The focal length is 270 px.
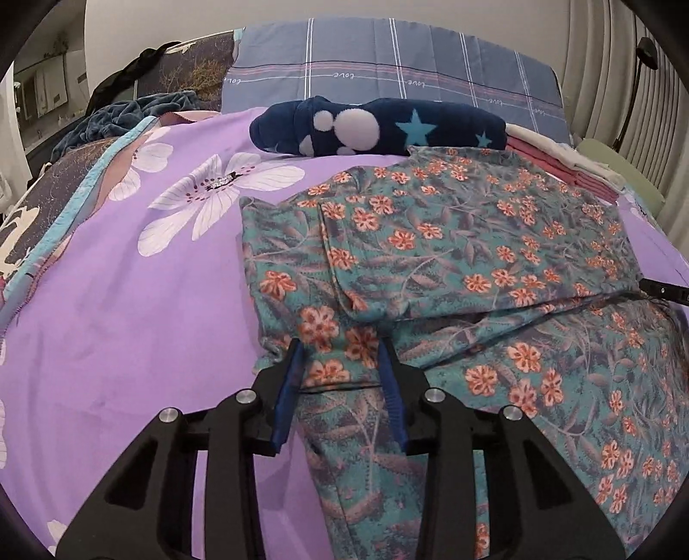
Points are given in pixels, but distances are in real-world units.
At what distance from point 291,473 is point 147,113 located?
1.025 m

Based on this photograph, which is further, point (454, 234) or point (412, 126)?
point (412, 126)

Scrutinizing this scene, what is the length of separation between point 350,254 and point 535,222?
0.641ft

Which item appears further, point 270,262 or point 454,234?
point 454,234

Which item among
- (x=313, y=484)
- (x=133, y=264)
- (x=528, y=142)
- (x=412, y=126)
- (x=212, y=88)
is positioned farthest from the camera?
(x=212, y=88)

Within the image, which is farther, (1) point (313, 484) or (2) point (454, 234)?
(2) point (454, 234)

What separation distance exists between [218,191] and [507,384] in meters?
0.330

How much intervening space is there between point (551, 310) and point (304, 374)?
0.514ft

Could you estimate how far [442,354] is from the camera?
11.9cm

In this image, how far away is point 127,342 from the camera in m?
0.146

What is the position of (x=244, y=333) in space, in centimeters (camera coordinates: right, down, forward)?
(-5.5, 3.0, 14.1)

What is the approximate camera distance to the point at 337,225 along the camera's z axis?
0.575ft

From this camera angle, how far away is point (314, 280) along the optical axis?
139 millimetres

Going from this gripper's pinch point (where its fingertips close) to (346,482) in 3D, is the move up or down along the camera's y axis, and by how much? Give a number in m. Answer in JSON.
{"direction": "down", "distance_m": 0.044}

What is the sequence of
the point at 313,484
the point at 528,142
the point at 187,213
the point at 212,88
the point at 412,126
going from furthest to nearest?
the point at 212,88 > the point at 528,142 > the point at 412,126 > the point at 187,213 > the point at 313,484

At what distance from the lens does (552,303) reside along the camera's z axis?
5.37 inches

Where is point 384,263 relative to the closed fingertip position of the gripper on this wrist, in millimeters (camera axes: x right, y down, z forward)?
(25, -45, 23)

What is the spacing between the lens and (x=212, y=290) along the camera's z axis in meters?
0.166

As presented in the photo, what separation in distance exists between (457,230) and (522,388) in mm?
122

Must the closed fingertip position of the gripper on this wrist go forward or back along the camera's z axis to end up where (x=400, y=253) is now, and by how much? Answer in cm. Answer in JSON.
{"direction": "forward", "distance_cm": 3.2}

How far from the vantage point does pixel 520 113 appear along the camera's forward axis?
0.753m

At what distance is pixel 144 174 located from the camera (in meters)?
0.343

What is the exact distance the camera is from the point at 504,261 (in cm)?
16.2

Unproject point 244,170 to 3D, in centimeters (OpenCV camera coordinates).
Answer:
(-13.5, -15.2, 32.8)

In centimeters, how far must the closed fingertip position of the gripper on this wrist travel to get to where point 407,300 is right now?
4.2

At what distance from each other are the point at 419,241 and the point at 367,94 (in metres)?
0.766

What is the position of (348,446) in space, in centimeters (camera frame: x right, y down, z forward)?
(0.3, 6.6, 9.2)
